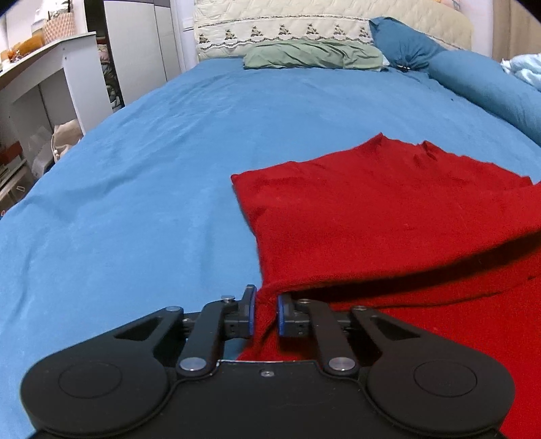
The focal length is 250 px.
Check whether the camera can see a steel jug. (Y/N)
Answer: N
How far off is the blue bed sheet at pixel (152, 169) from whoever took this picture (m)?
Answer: Relative to the camera, the blue bed sheet at pixel (152, 169) sits at a depth of 0.278m.
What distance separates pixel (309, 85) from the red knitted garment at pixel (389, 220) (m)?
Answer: The straight-line distance between pixel (309, 85) and the red knitted garment at pixel (389, 220) is 0.535m.
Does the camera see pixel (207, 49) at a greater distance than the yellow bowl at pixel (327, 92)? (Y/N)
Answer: I can't tell, because I don't see any yellow bowl.
